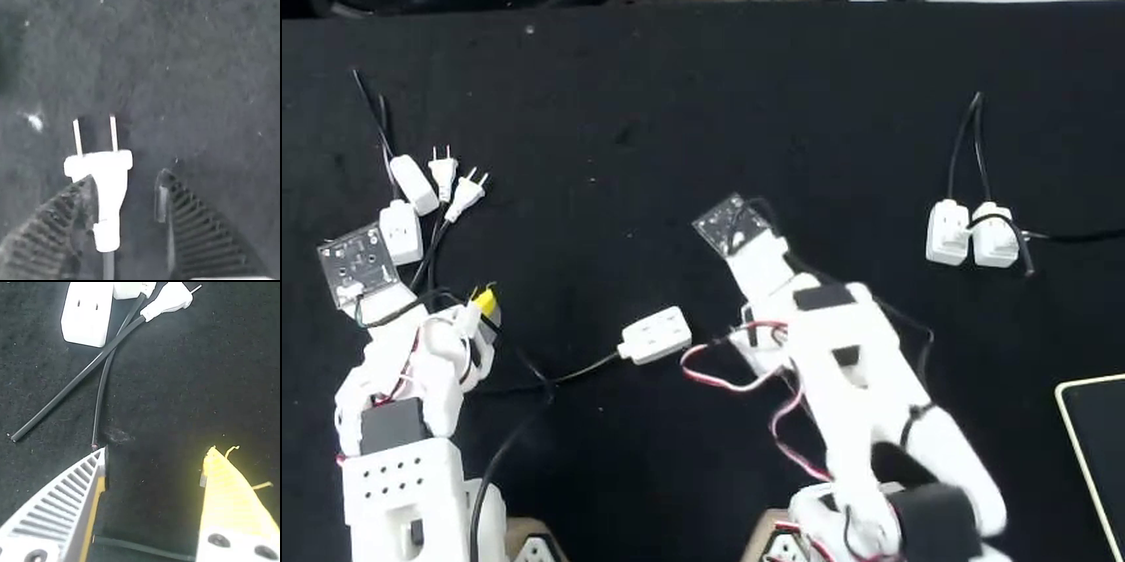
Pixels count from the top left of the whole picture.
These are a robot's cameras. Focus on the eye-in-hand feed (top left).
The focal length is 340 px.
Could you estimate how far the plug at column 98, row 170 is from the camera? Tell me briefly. 12.0 cm from the camera.
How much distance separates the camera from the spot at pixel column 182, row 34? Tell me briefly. Roughly 11.8 cm from the viewpoint.
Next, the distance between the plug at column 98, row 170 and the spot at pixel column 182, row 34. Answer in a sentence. I'd say 5.6 cm.
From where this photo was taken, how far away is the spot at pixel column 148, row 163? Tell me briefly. Somewhere near 12.8 cm.
